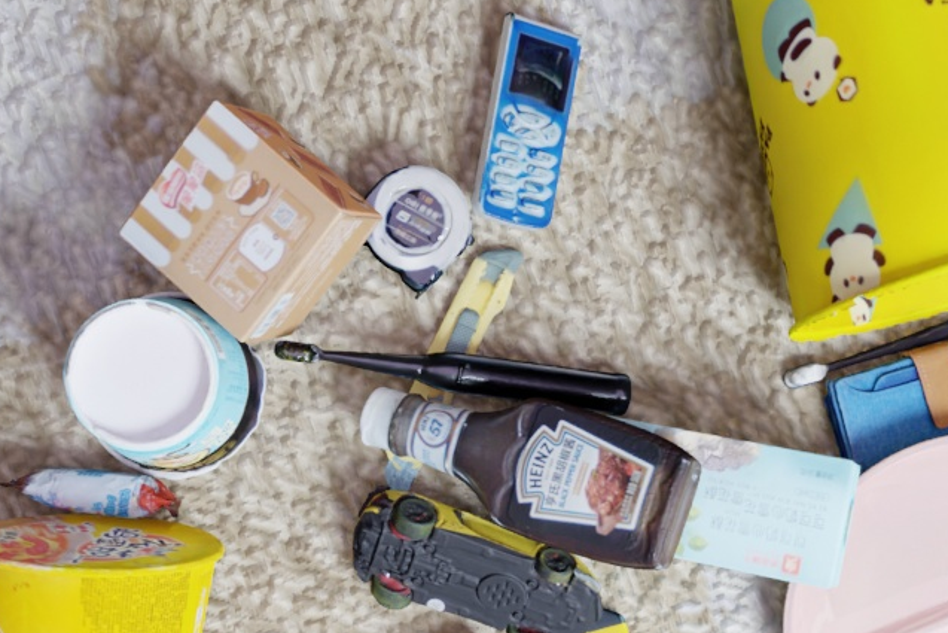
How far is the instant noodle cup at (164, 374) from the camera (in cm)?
75.5
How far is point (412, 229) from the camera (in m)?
0.80
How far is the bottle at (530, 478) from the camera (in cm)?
77.7
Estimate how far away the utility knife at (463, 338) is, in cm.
82.8
